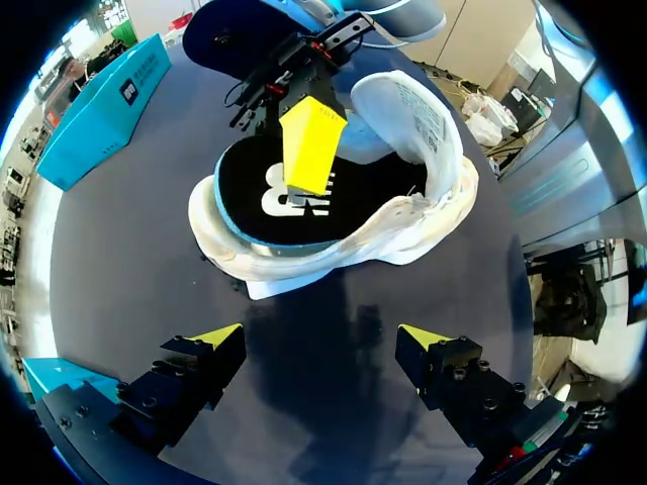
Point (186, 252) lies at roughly 20.5cm from the camera.
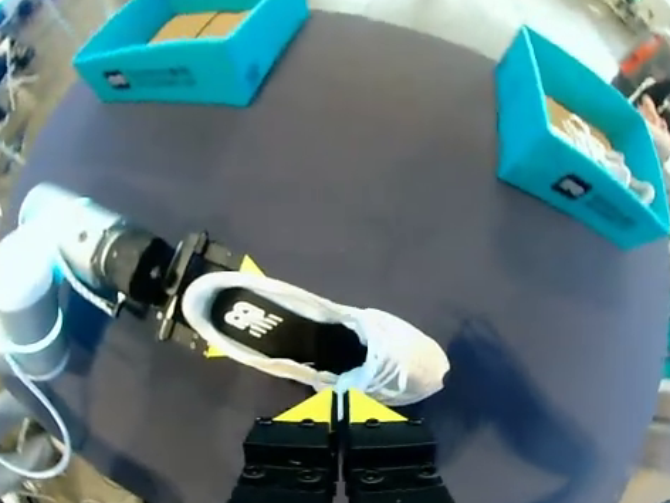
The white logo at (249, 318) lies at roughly 30.9cm from the camera.
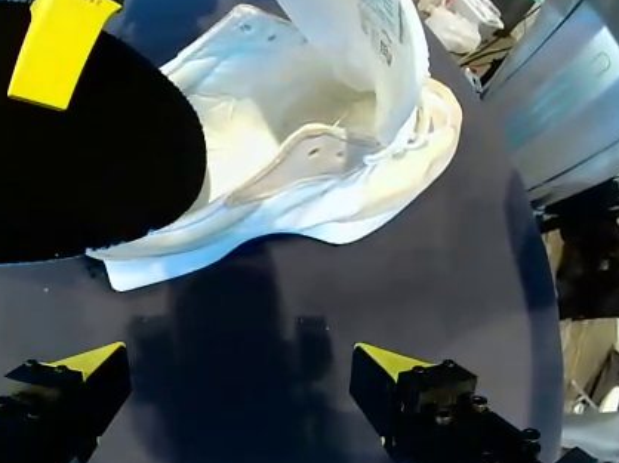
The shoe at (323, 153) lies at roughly 11.4cm from the camera.
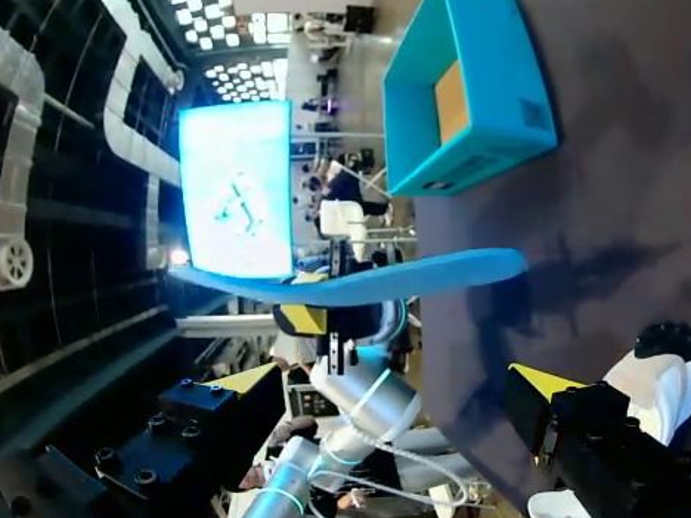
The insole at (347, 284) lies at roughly 18.1cm from the camera.
